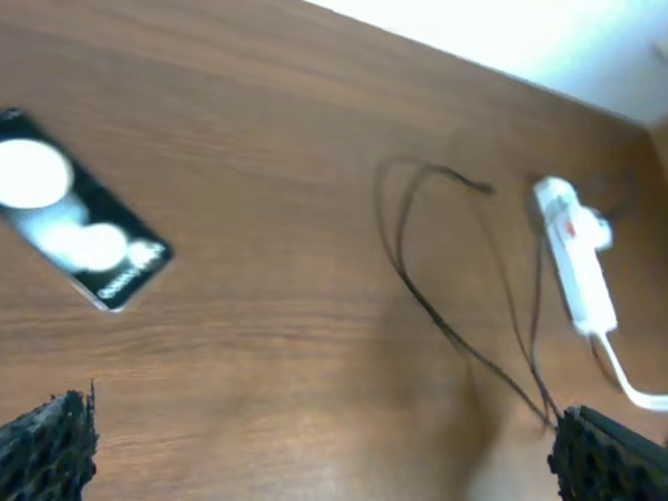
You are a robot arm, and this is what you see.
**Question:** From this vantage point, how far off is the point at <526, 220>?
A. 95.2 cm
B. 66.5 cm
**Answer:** B. 66.5 cm

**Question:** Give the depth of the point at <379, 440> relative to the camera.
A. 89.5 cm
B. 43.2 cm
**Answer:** B. 43.2 cm

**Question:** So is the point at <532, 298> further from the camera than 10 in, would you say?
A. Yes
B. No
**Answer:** A. Yes

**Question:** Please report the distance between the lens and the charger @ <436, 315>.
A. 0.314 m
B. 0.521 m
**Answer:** B. 0.521 m

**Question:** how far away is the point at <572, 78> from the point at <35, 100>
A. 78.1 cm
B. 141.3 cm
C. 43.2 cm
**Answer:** A. 78.1 cm

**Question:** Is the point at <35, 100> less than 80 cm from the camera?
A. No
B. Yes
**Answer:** B. Yes

